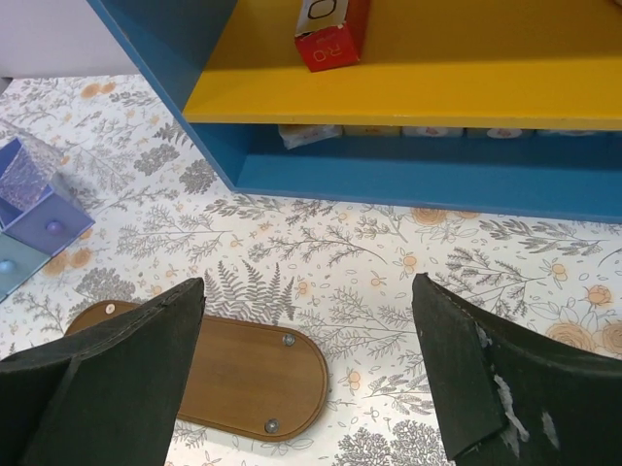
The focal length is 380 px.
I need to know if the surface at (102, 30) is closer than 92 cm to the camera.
yes
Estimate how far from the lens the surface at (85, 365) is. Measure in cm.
7.2 cm
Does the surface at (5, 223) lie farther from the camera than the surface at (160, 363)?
yes
